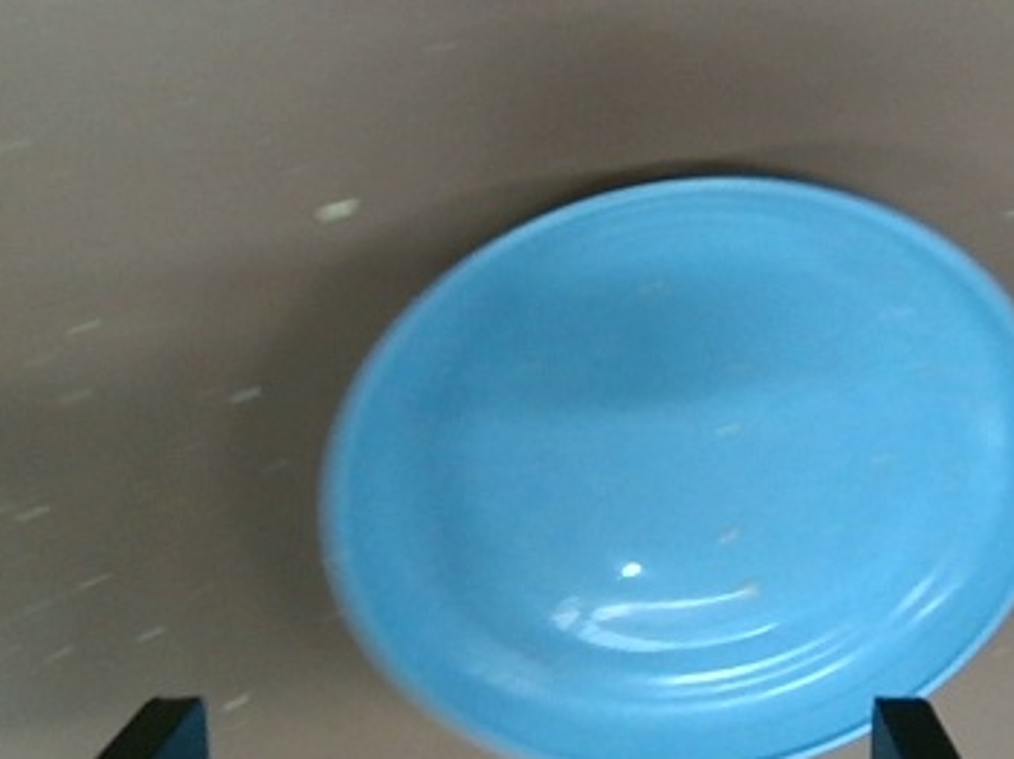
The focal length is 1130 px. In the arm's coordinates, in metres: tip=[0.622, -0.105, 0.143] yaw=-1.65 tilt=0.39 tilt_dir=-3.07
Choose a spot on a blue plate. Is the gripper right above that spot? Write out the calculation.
Blue plate: pixel (696, 470)
Going straight down, the gripper lands at: (537, 291)
Offset right in the picture ~ 0.043 m
Offset up in the picture ~ -0.062 m
Picture right, in the arm's axes = (cos(yaw), sin(yaw)) = (cos(-1.65), sin(-1.65)) = (-0.079, -0.997)
Picture up, in the arm's axes = (-sin(yaw), cos(yaw)) = (0.997, -0.079)
Move = offset right * picture right + offset up * picture up = 0.043 * (-0.079, -0.997) + (-0.062) * (0.997, -0.079) = (-0.065, -0.038) m
New position = tip + move = (0.622, -0.105) + (-0.065, -0.038) = (0.557, -0.143) m
Length of the move = sqrt((-0.065)**2 + (-0.038)**2) = 0.075 m
Lined up (within 0.02 m)? 0.075 >= 0.02, so no
